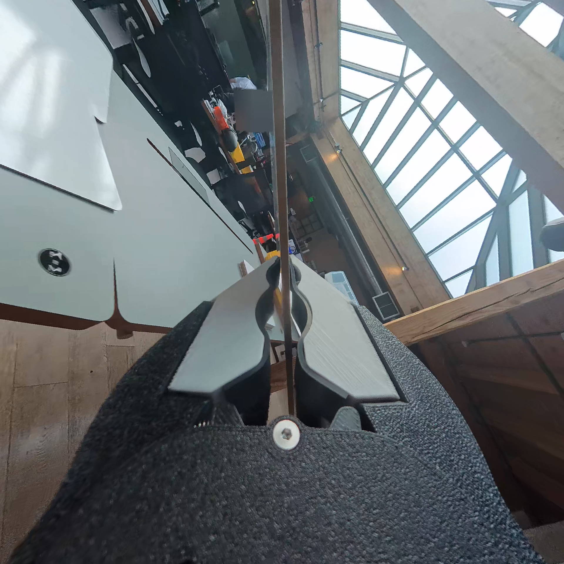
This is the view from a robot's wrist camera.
Between the round black grommet near (54, 261) and the thin flat panel near (280, 152), how far is it? 0.315 m
The thin flat panel near (280, 152) — depth? 0.095 m
What depth does the camera see the round black grommet near (54, 261) at? 0.271 m
From the camera's point of view, which is nearer: point (432, 53) or point (88, 25)? Point (88, 25)
